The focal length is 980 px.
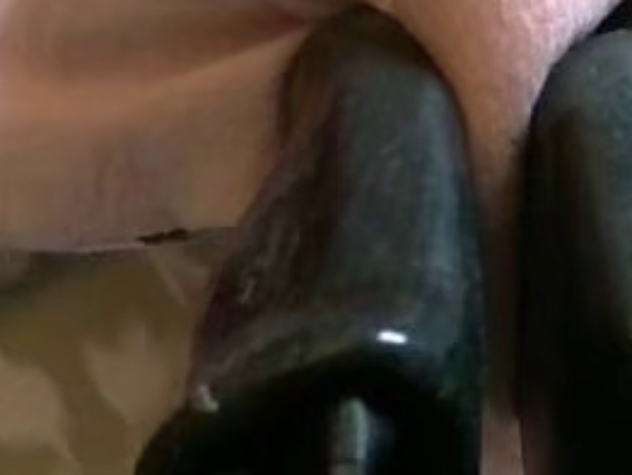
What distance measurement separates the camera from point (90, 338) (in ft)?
1.006

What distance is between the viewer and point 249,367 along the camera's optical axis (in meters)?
0.074

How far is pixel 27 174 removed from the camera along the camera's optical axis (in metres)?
0.124

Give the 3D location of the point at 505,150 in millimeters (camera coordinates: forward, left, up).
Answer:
(66, -13, 6)

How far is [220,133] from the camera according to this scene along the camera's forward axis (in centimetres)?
10.7

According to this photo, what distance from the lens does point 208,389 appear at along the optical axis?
0.074 m

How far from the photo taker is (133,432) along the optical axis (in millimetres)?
294

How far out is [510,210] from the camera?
6.5cm

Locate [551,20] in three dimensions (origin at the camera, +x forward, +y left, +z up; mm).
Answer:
(66, -17, 15)

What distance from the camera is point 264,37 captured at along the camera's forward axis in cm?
9.8

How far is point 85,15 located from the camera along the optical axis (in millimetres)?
110
